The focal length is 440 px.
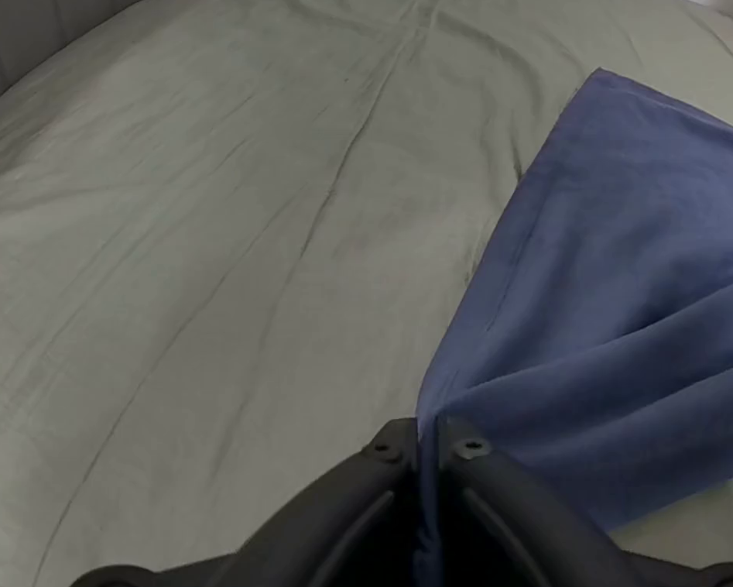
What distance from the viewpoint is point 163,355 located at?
200 millimetres

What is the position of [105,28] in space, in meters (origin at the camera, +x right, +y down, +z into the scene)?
(-0.458, -0.422, 0.573)

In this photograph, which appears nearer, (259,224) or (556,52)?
(259,224)

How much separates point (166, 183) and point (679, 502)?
34.2 centimetres

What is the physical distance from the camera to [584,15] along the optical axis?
519 millimetres

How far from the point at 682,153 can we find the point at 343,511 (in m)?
0.352

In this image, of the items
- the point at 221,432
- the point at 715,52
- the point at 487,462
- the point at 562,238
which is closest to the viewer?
the point at 487,462

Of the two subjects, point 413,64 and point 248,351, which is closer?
point 248,351

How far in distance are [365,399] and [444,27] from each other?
45.8 cm

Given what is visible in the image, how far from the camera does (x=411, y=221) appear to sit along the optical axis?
248 millimetres

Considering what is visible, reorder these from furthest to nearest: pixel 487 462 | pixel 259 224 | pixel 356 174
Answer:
pixel 356 174 > pixel 259 224 > pixel 487 462

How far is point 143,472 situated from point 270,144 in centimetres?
23.1

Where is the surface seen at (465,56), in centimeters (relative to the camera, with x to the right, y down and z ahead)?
(9.7, -24.0, 39.5)

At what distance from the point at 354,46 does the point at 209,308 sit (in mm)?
339

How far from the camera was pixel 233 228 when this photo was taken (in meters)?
0.252

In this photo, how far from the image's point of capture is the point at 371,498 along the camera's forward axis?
0.262 ft

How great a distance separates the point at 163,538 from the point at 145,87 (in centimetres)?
41.4

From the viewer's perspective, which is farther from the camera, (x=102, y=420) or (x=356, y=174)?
(x=356, y=174)

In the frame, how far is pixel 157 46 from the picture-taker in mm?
467

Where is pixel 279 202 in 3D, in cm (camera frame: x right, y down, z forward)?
(-5.4, -5.5, 26.3)

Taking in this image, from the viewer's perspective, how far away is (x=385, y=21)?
1.532ft

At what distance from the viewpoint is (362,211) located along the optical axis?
0.839ft

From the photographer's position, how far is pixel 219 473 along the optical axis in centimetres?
16.6
